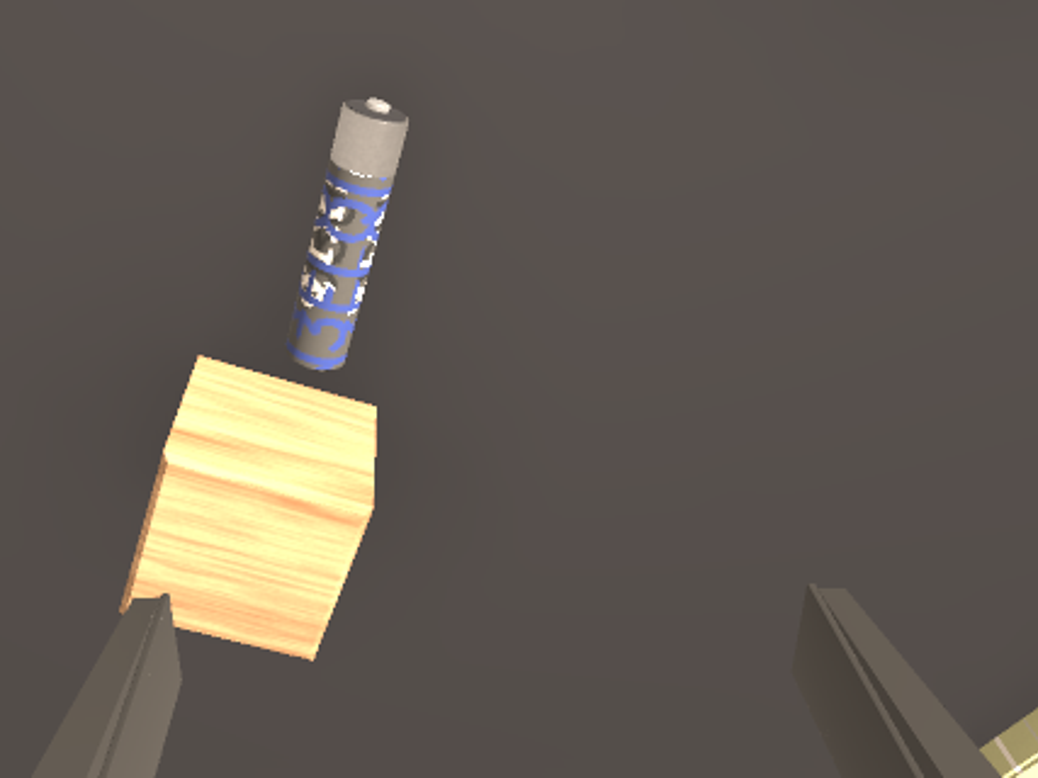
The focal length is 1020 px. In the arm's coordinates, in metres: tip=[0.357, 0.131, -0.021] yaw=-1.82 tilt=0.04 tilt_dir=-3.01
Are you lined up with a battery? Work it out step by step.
Battery: pixel (346, 232)
Going straight down, the gripper lands at: (470, 490)
Gap right in the picture ≈ -0.021 m
Gap up in the picture ≈ 0.057 m
Picture right, in the arm's axes = (cos(yaw), sin(yaw)) = (cos(-1.82), sin(-1.82)) = (-0.247, -0.969)
Picture up, in the arm's axes = (-sin(yaw), cos(yaw)) = (0.969, -0.247)
Move = gap right × picture right + gap up × picture up = -0.021 × (-0.247, -0.969) + 0.057 × (0.969, -0.247) = (0.060, 0.006) m
Target = tip + move = (0.357, 0.131) + (0.060, 0.006) = (0.417, 0.137) m
Distance to move = √(0.060² + 0.006²) = 0.060 m
Lined up (within 0.02 m)? 0.060 ≥ 0.02, so no
